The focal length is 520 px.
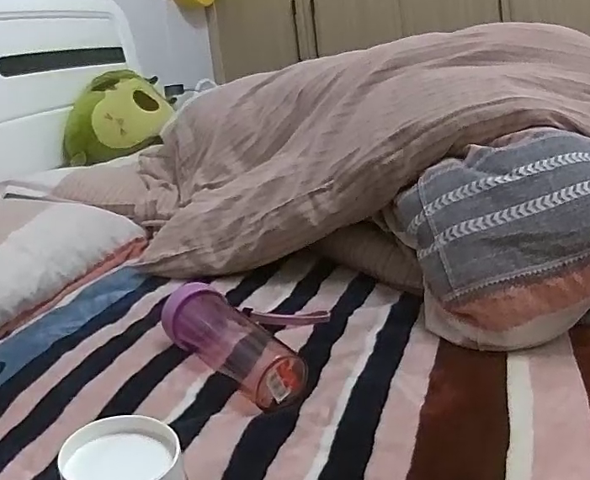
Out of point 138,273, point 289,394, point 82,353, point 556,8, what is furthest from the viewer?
point 556,8

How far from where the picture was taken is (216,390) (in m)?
0.455

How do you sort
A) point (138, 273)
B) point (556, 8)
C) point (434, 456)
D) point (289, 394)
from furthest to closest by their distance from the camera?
point (556, 8) → point (138, 273) → point (289, 394) → point (434, 456)

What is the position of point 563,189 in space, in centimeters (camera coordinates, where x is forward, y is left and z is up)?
(47.5, -27.1, 6.6)

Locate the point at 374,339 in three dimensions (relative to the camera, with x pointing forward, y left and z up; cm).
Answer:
(53.8, -8.6, -10.2)

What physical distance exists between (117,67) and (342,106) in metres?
1.009

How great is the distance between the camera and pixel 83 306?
62.5 cm

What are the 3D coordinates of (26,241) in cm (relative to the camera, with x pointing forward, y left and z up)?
(66.9, 37.6, 1.2)

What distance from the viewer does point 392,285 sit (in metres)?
0.685

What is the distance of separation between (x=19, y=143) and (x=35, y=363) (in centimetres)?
78.2

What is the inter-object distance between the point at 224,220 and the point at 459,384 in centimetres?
39.2

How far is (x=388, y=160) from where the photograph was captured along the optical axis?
621 millimetres

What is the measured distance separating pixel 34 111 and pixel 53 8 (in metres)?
0.344

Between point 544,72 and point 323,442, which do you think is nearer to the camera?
point 323,442

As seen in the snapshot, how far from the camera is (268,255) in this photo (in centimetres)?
69.4

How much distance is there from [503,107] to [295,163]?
288 millimetres

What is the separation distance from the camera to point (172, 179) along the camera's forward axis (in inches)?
37.83

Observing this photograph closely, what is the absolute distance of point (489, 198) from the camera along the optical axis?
0.513 meters

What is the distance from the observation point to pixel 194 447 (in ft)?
1.209

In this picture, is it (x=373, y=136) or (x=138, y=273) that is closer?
(x=373, y=136)

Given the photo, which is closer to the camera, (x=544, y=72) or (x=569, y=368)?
(x=569, y=368)

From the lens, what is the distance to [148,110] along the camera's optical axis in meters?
1.340

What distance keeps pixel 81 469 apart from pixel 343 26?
7.091 feet
